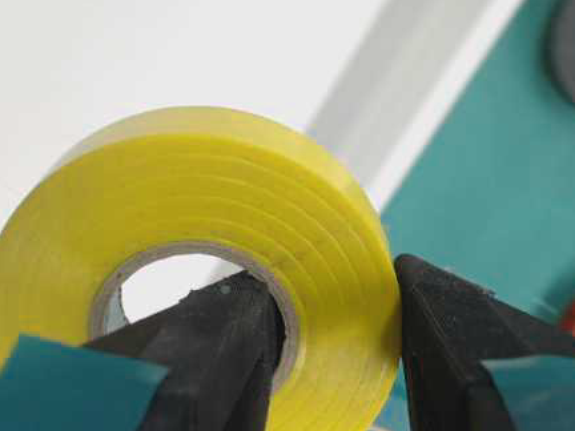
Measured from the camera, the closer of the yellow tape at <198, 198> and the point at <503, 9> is the yellow tape at <198, 198>.
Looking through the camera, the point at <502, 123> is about 38.4 cm away.
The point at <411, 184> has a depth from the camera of 38.9 cm.
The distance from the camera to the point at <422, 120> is 35.1 cm.
